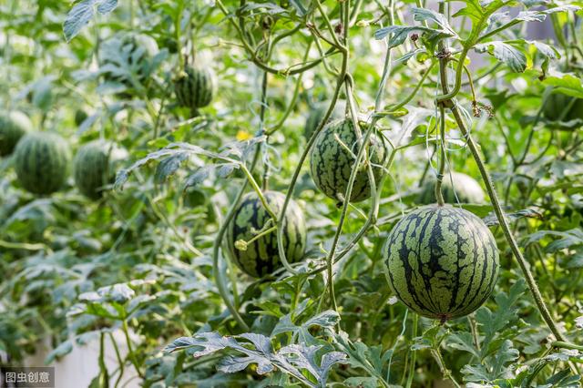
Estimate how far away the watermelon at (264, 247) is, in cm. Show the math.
Edges: (266, 191), (266, 276)
Actual size: about 14.9 cm
Size in pixels = 276 - 191 = 85 px
Focal length: about 1450 px
Distance from the camera = focal length * actual size / size in pixels = 1450 * 14.9 / 85 = 254.2 cm
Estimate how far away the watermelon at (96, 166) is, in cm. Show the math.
Edges: (108, 141), (81, 193)
Actual size: about 13.8 cm
Size in pixels = sqrt((108 - 81)^2 + (193 - 141)^2) = 59 px
Distance from the camera = focal length * actual size / size in pixels = 1450 * 13.8 / 59 = 339.2 cm
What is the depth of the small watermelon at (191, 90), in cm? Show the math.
Edges: (194, 66), (194, 110)
Actual size: about 8.8 cm
Size in pixels = 110 - 66 = 44 px
Distance from the camera = focal length * actual size / size in pixels = 1450 * 8.8 / 44 = 290.0 cm
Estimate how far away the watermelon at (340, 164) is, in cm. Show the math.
Edges: (341, 118), (340, 203)
Actual size: about 13.8 cm
Size in pixels = sqrt((341 - 340)^2 + (203 - 118)^2) = 85 px
Distance from the camera = focal length * actual size / size in pixels = 1450 * 13.8 / 85 = 235.4 cm
